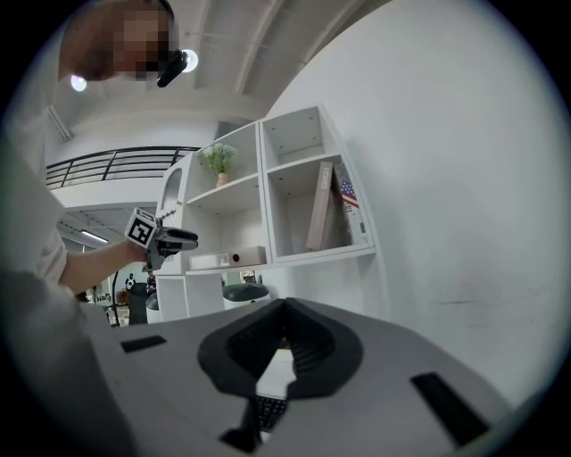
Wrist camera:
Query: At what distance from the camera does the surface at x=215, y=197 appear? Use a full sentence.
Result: The surface at x=215, y=197 has a depth from the camera of 53.9 centimeters.
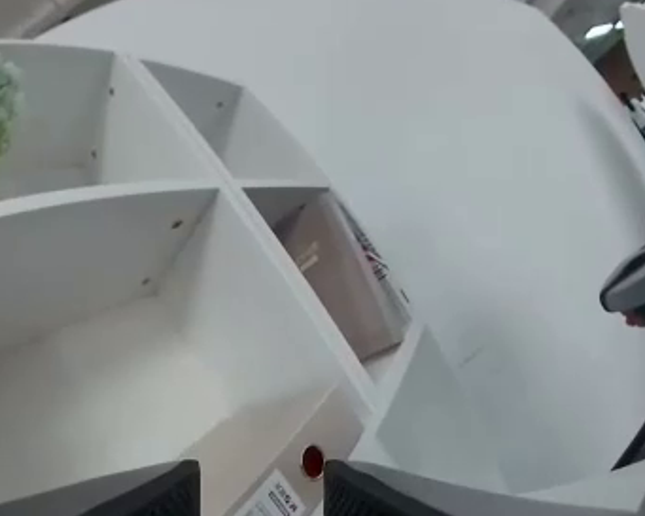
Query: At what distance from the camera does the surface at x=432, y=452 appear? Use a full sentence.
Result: The surface at x=432, y=452 has a depth from the camera of 56.8 centimeters.
